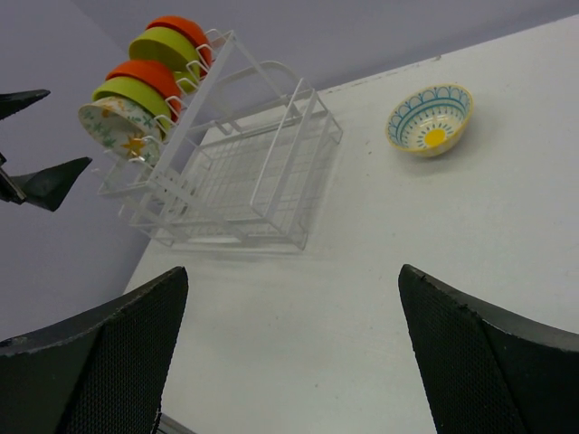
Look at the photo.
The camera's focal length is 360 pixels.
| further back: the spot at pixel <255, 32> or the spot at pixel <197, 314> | The spot at pixel <255, 32> |
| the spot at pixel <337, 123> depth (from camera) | 69.0 cm |
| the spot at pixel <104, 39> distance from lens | 85.0 cm |
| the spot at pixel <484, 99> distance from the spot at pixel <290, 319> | 43.4 cm |
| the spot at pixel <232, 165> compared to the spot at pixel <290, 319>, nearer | The spot at pixel <290, 319> |
